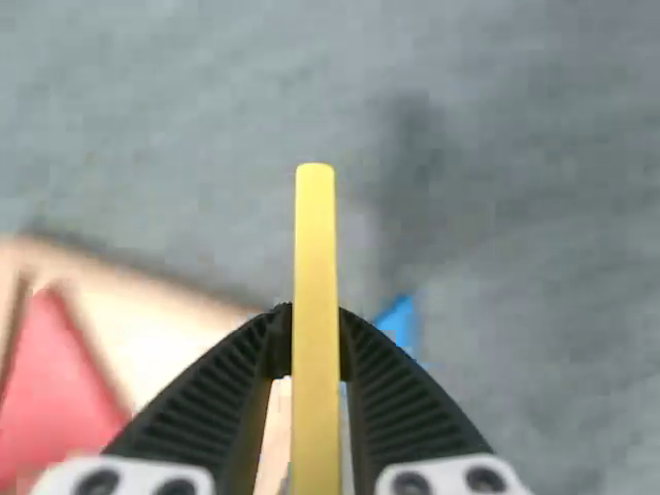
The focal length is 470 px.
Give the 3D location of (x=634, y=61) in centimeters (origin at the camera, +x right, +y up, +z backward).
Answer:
(9.9, 5.7, -14.8)

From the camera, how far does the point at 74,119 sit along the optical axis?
0.161 m

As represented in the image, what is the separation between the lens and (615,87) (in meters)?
0.151

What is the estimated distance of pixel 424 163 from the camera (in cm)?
15.9

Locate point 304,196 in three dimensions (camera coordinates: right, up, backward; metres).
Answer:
(-0.005, 0.011, -0.114)

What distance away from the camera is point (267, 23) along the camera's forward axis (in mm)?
152

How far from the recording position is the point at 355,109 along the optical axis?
15.6 centimetres

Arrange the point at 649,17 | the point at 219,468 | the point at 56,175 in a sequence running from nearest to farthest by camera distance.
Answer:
the point at 219,468 < the point at 649,17 < the point at 56,175

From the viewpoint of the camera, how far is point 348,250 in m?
0.167

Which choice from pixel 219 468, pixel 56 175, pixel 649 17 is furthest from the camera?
pixel 56 175

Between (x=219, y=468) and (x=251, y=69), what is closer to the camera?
(x=219, y=468)

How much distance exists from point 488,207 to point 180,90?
0.112 m

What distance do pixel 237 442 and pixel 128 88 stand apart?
0.414 ft

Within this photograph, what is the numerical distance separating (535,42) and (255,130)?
94 mm

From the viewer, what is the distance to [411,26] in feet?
0.491

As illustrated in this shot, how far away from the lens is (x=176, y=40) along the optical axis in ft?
0.507

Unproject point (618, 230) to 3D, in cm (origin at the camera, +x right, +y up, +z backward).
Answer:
(10.1, 0.4, -16.1)

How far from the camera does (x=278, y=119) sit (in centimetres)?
15.8

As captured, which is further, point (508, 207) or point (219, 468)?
point (508, 207)

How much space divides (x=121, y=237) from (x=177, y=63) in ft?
0.212

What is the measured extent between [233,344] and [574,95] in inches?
5.18

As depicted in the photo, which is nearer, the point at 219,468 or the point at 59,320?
the point at 219,468

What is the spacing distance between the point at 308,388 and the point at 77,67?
0.133 metres
